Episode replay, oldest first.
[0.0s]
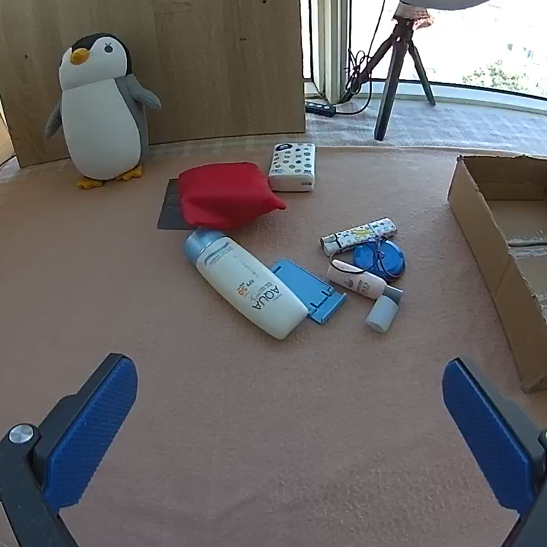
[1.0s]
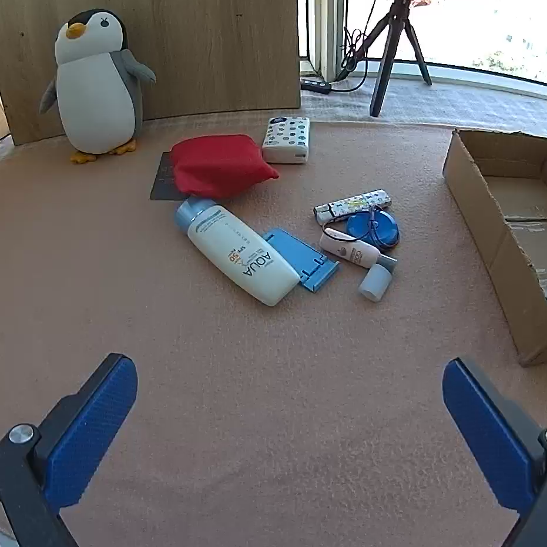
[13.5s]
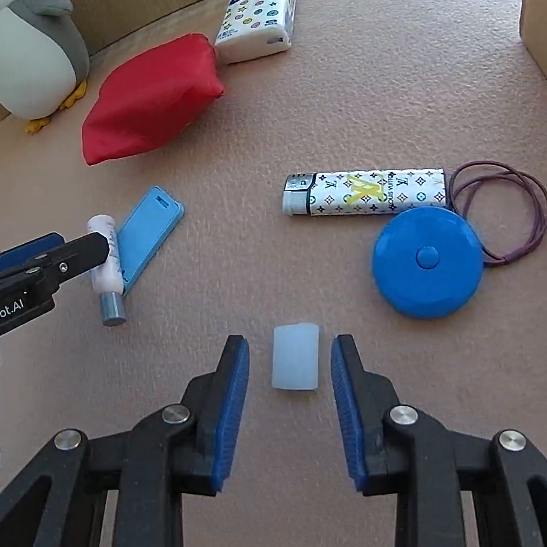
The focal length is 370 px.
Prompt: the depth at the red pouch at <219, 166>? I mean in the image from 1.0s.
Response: ~35 centimetres

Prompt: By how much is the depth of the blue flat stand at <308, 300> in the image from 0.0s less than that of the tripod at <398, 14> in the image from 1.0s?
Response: 11 centimetres

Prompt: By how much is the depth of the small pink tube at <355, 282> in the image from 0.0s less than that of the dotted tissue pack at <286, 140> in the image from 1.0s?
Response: 8 centimetres

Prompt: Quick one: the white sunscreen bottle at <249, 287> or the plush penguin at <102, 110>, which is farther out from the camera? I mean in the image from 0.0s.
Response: The plush penguin

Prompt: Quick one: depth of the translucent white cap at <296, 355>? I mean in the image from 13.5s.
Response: ~16 centimetres

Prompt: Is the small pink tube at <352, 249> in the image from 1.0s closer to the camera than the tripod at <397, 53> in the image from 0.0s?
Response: Yep

